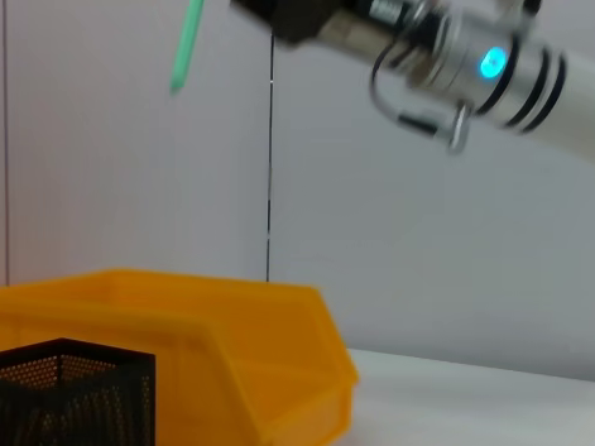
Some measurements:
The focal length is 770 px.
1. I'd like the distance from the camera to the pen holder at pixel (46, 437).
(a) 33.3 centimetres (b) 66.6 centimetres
a
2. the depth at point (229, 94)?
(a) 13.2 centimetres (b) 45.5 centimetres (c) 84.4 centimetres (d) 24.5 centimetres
c
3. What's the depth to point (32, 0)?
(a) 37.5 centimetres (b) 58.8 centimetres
b
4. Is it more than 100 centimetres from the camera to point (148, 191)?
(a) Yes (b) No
b
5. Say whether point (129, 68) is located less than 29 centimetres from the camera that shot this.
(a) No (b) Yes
a
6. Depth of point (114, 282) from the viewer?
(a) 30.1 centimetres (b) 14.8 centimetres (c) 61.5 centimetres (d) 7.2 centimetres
c
